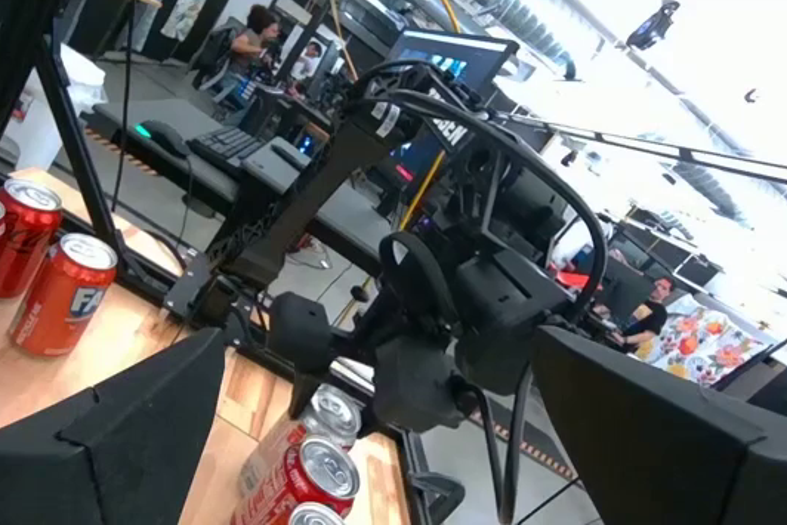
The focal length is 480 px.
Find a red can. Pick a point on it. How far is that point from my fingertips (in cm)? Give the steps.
Where the fingertips would meet: at (384, 343), depth ≈ 10.9 cm
Red can: at (77, 271), depth ≈ 44.8 cm
Forward = object depth − fingertip depth = 44.8 − 10.9 = 33.9 cm
Right of the fingertips ≈ -25.6 cm
Down from the fingertips ≈ -1.0 cm
Total distance = √(forward² + right² + down²) = √(33.9² + (-25.6)² + (-1.0)²) = 42.5 cm
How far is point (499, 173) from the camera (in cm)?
31.8
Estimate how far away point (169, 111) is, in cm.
127.0
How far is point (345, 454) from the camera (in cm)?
37.9
